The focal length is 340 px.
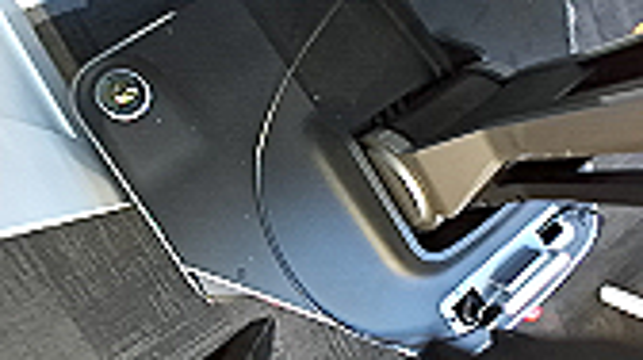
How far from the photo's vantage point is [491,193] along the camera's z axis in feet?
0.944

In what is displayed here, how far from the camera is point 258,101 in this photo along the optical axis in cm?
40.4

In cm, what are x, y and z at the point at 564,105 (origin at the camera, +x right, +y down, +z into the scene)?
(14.3, -4.9, 19.7)

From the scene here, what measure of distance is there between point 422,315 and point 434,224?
0.421 ft

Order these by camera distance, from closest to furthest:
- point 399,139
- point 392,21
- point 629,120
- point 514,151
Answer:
point 629,120, point 514,151, point 399,139, point 392,21

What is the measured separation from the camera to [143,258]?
626 millimetres

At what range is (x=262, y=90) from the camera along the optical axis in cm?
40.7

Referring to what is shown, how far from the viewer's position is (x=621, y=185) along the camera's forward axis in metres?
0.199

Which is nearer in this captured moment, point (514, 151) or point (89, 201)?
point (514, 151)

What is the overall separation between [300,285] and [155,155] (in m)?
0.217

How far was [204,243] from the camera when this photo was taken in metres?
0.379

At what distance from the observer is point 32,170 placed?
0.306 metres

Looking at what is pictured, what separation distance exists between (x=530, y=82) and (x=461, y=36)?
0.200 metres

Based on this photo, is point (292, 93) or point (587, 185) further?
point (292, 93)

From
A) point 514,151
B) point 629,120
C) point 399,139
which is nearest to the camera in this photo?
point 629,120

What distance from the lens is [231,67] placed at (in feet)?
1.320

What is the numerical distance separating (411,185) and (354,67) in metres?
0.208

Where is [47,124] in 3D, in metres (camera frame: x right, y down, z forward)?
(-0.313, -0.076, 0.397)

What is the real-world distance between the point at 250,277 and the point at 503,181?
0.890 ft

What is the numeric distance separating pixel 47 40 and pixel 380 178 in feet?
2.015

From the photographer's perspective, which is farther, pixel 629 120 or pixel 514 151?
pixel 514 151

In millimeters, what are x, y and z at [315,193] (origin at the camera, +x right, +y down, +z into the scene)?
(-1, 5, 404)

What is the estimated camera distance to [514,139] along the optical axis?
9.14 inches
